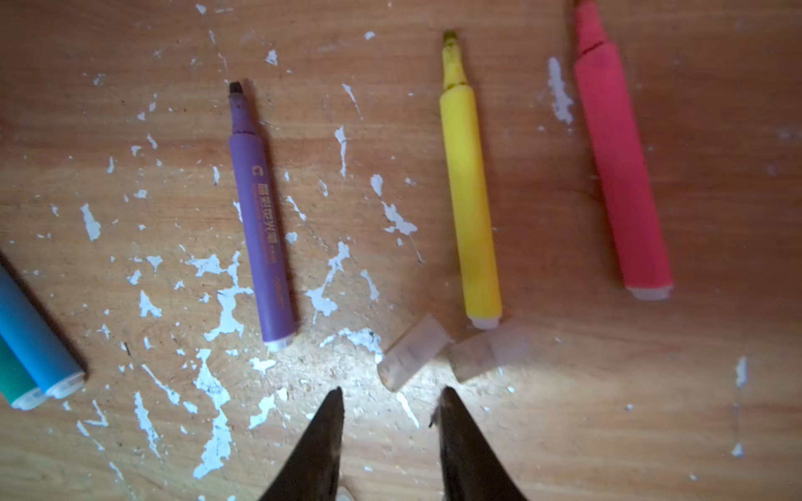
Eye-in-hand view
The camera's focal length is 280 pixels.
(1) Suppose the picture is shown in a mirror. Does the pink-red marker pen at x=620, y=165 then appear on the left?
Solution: Yes
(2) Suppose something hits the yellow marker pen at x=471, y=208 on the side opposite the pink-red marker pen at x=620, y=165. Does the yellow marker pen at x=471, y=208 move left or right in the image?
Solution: Right
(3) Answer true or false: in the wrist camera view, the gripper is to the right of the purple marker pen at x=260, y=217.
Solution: True
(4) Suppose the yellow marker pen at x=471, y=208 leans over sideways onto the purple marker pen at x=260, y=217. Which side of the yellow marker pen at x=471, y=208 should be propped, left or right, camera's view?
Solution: Left
